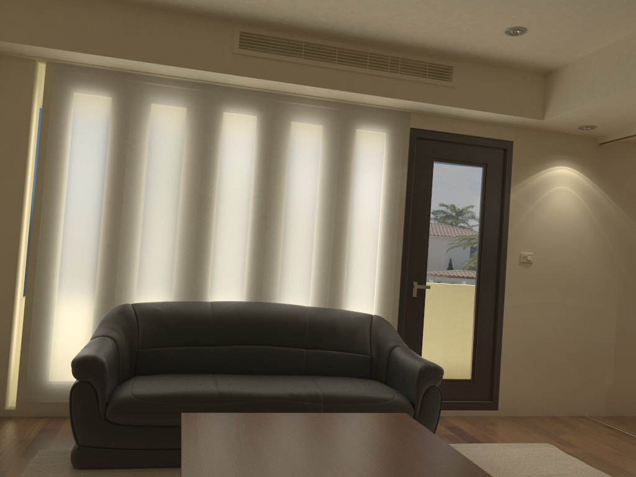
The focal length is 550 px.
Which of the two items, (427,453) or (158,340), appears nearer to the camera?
(427,453)

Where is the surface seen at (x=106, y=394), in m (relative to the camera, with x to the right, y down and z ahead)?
(-1.21, 0.89, 3.14)

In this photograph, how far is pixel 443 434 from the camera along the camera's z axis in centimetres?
425

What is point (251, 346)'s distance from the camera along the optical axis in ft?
12.9

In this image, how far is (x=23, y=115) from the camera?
4.02 meters

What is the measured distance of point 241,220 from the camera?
4.37m

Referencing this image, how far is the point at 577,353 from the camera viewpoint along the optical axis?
5105 millimetres

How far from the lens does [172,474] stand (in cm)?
313

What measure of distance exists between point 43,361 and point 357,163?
284cm

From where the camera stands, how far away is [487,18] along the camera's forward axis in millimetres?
3755

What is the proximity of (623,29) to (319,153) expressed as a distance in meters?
2.33

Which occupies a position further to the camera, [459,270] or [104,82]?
[459,270]

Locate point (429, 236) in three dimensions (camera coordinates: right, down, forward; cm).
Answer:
(98, -1, 483)

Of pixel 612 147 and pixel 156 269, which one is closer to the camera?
pixel 156 269

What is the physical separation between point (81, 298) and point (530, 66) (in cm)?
402

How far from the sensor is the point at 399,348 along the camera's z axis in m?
4.09

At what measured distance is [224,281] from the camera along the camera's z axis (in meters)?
4.32

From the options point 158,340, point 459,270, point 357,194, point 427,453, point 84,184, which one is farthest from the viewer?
point 459,270

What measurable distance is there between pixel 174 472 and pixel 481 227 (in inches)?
127

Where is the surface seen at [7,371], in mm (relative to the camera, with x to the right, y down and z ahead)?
(-2231, 954, 3961)

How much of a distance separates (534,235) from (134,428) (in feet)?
12.2

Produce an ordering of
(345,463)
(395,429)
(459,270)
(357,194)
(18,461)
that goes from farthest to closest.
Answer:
(459,270)
(357,194)
(18,461)
(395,429)
(345,463)

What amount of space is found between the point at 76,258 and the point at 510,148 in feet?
12.3
